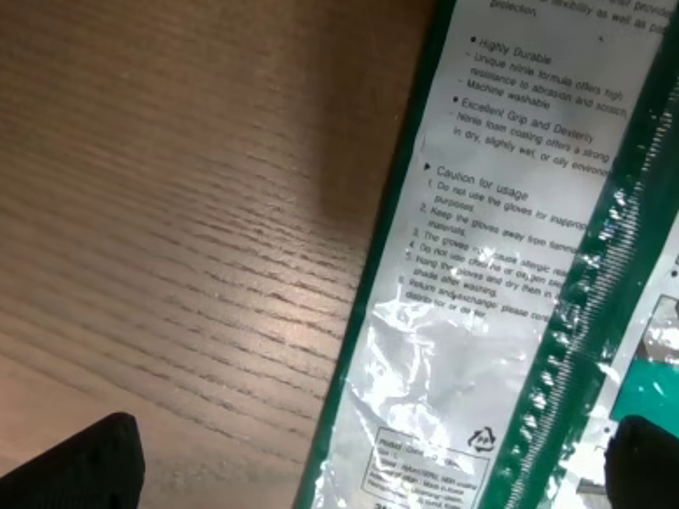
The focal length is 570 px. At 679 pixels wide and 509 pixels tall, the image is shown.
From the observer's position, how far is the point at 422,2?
148 mm

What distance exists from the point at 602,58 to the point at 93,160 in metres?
0.144

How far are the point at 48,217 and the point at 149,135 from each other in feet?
0.141

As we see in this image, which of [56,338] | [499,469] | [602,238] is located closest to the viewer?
[602,238]

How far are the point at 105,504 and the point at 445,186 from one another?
104 mm

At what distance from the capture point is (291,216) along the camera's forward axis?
0.168 m

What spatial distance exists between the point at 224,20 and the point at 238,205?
52mm

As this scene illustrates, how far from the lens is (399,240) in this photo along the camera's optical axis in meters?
0.155

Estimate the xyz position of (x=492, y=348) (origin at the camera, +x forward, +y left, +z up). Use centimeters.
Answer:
(15.7, -4.3, -2.6)

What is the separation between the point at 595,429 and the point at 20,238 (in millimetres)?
182

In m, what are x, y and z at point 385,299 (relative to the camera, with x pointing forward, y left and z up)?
(0.160, -0.013, -0.013)

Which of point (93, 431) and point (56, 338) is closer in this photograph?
point (93, 431)

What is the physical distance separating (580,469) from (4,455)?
19.1cm

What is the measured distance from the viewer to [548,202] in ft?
0.473

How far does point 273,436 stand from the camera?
0.186 m

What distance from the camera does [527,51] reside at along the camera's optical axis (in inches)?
5.36

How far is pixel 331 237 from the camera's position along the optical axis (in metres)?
0.168

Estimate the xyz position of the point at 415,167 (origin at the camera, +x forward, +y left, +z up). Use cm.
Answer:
(14.9, -2.0, 2.3)

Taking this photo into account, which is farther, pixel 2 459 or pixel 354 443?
pixel 2 459

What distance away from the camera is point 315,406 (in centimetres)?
18.2

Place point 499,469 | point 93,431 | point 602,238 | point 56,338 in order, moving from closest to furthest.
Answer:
point 93,431 → point 602,238 → point 499,469 → point 56,338

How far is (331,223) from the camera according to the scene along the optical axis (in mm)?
167

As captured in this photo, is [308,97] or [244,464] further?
[244,464]
